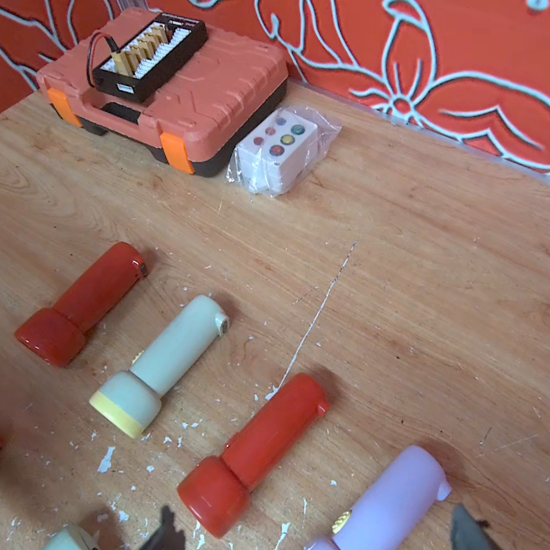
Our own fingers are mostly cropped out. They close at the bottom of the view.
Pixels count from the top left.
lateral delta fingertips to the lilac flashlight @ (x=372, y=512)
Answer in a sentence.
The sideways correction needed to align the end effector with the lilac flashlight @ (x=372, y=512) is 0.037 m to the right.
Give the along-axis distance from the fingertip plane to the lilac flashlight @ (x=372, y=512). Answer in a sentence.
Looking down the gripper's axis, the fingertips are behind the lilac flashlight @ (x=372, y=512) by 0.112 m.
